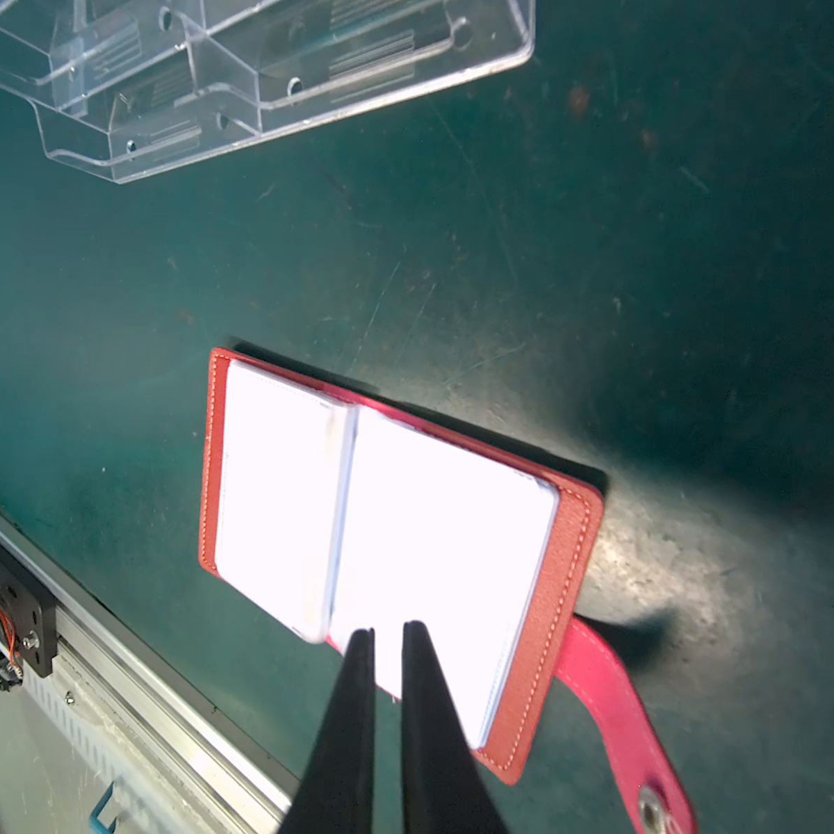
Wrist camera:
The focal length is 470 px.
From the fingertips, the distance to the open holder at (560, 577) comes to 7cm.
